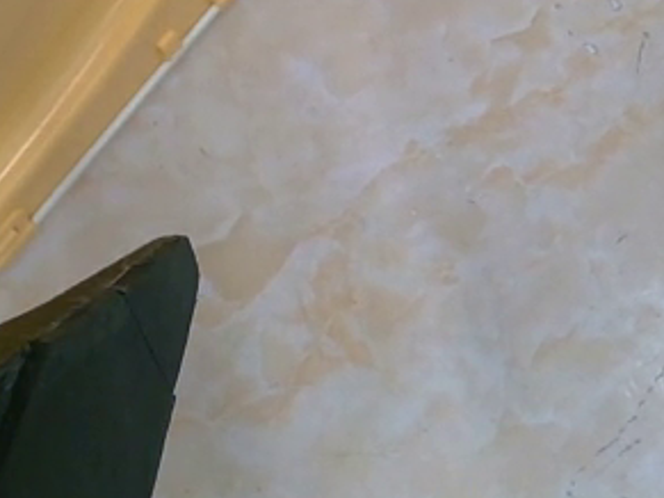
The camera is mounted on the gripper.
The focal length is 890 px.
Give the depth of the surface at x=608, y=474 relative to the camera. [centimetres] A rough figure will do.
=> 33cm
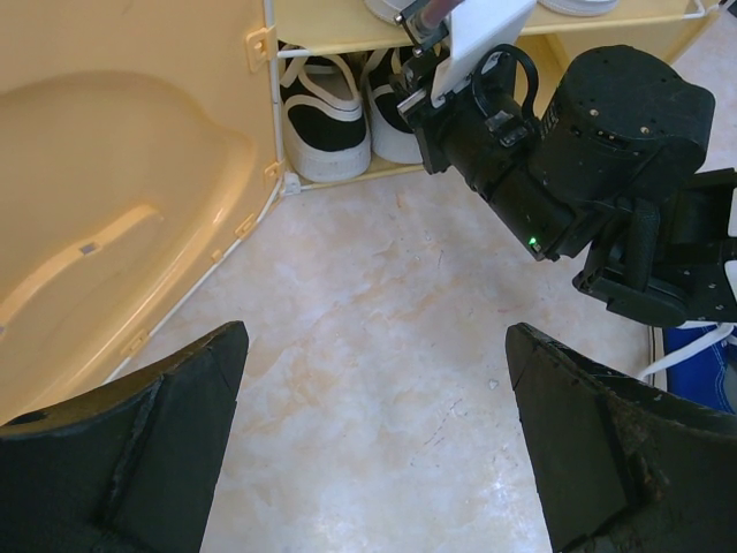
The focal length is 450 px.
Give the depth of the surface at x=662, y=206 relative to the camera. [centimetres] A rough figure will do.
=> 25cm
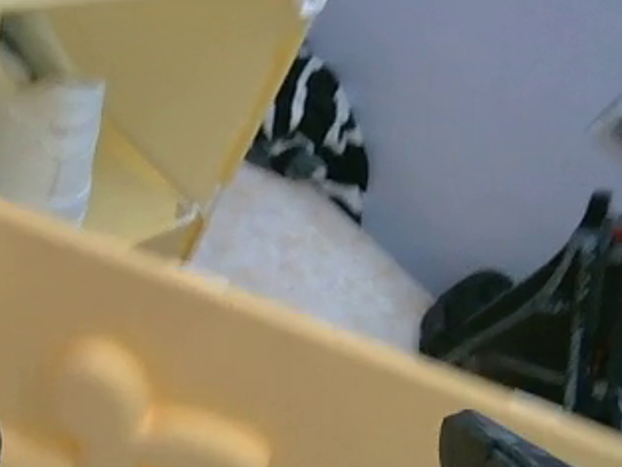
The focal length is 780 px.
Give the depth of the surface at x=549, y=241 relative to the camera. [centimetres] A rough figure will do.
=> 90cm
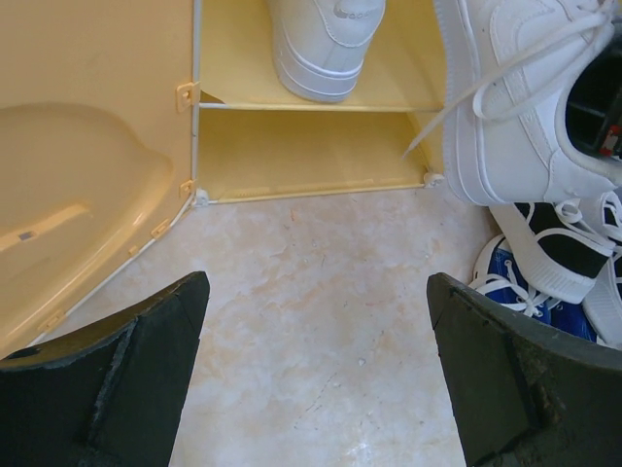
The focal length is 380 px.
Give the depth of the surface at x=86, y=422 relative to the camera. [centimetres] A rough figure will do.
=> 7cm
